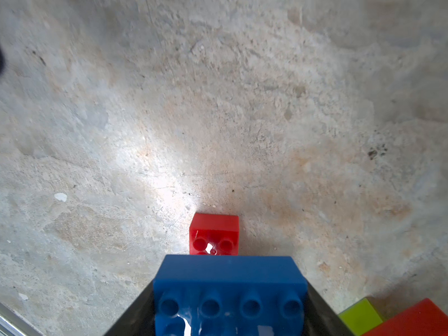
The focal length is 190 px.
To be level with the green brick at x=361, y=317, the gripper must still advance 22 mm.
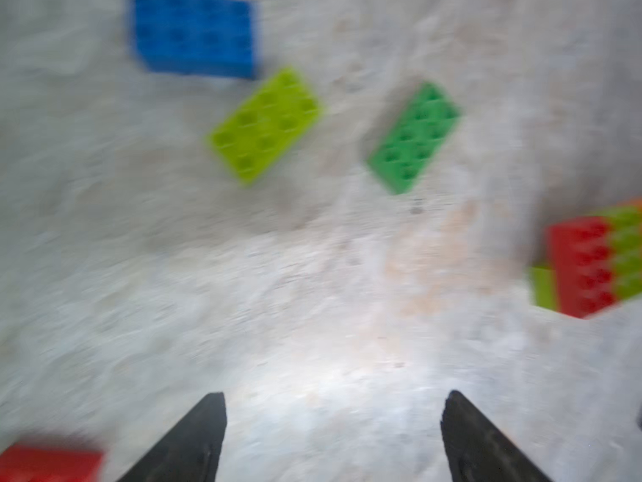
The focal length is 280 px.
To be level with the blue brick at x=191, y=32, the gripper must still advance 116 mm.
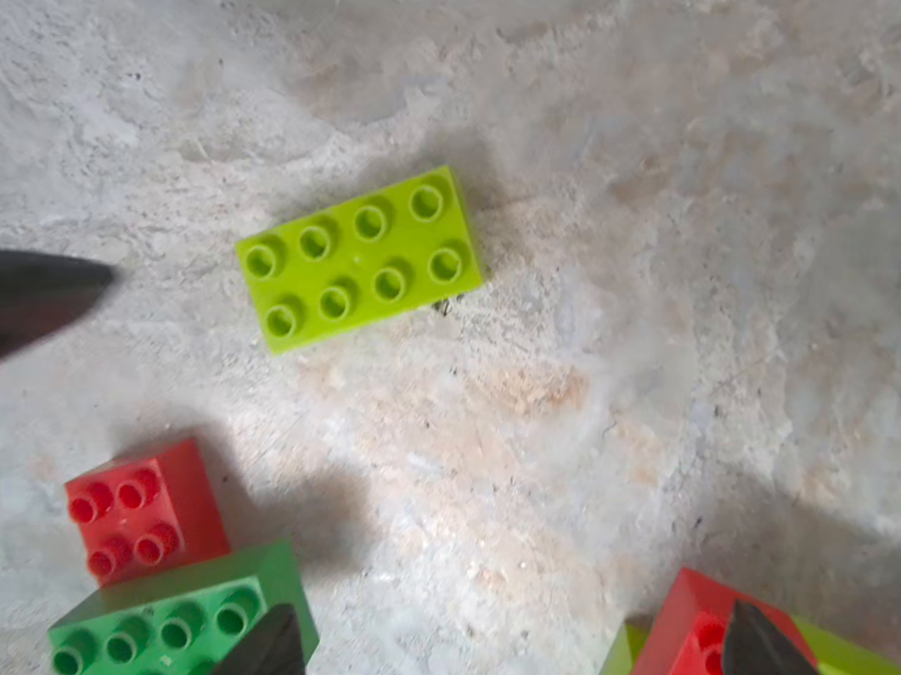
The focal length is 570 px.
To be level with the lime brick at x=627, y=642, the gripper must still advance 51 mm.
